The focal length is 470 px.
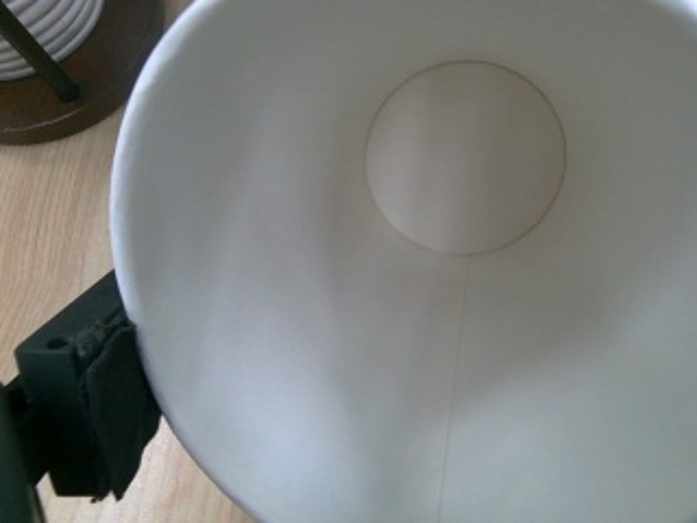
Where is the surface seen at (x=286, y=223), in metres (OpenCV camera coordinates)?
(-0.012, -0.007, 0.090)

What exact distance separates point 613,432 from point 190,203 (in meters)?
0.070

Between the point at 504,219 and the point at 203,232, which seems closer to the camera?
the point at 203,232

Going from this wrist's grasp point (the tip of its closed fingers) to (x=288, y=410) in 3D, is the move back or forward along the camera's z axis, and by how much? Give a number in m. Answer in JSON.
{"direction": "back", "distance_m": 0.037}

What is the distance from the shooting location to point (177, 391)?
6.6 centimetres

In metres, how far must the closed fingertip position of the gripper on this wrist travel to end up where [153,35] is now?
0.144

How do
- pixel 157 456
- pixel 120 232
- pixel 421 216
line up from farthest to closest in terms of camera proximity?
pixel 157 456 > pixel 421 216 > pixel 120 232

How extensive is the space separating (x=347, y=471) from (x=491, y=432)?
0.025m

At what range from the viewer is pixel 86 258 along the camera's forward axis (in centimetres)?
17.2

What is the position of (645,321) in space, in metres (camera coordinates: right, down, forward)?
(0.045, 0.009, 0.071)

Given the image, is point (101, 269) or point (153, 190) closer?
point (153, 190)

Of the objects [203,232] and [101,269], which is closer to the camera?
[203,232]

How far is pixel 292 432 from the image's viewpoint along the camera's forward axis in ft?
0.242

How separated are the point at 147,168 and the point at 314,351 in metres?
0.042

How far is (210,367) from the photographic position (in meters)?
0.072

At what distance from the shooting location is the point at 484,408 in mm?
82

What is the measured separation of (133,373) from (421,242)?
0.249 feet

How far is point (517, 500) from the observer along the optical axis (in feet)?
0.224

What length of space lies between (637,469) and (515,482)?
17mm

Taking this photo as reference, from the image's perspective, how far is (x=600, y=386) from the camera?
74mm

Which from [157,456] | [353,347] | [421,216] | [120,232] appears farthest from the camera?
[157,456]

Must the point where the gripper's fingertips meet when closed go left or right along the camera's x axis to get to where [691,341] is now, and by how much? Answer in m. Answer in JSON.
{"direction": "right", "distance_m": 0.036}

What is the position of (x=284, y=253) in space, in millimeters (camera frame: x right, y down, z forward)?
(-12, -1, 89)

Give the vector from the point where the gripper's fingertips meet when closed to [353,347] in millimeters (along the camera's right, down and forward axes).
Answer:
(-10, 9, -24)

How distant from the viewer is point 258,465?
6.8cm

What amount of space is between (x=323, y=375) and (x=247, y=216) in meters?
0.031

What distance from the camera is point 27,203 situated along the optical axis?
174 mm
